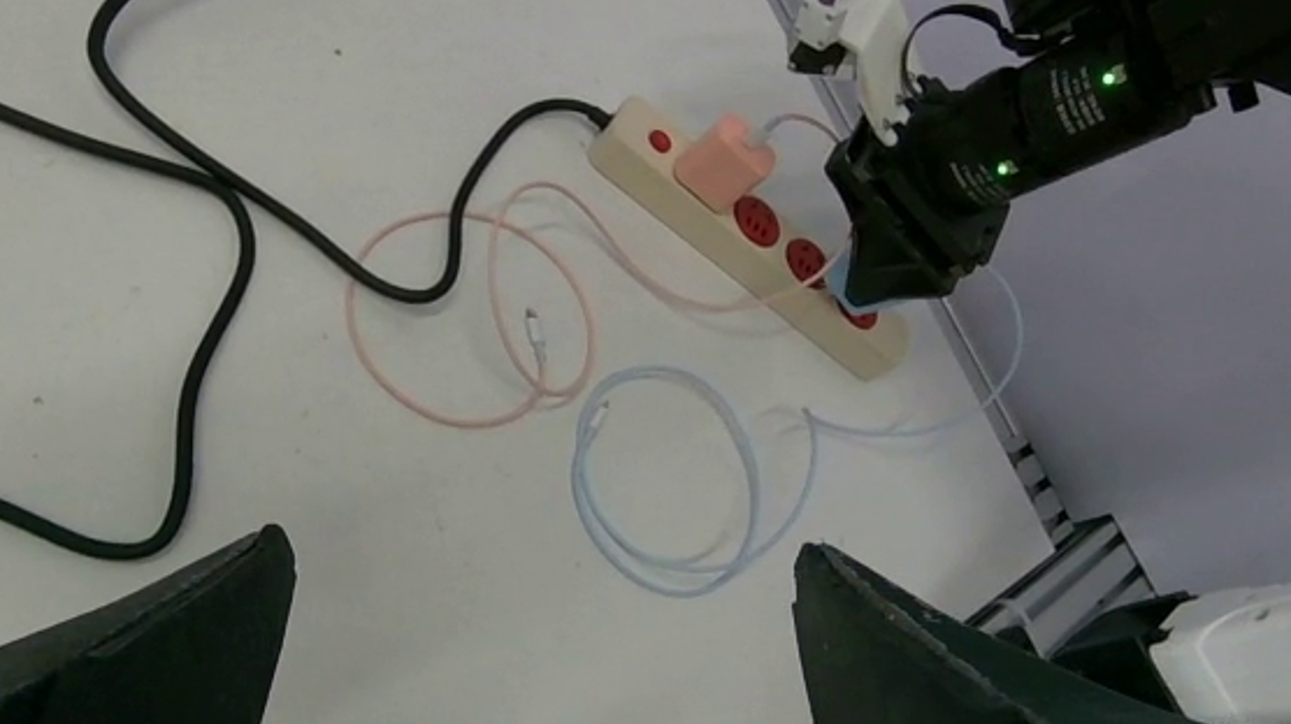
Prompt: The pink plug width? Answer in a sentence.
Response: Side to side, the width of the pink plug is about 0.046 metres.

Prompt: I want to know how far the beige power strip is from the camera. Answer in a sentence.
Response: As far as I can tell, the beige power strip is 0.570 metres from the camera.

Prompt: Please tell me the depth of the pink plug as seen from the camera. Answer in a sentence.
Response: The pink plug has a depth from the camera of 0.531 metres.

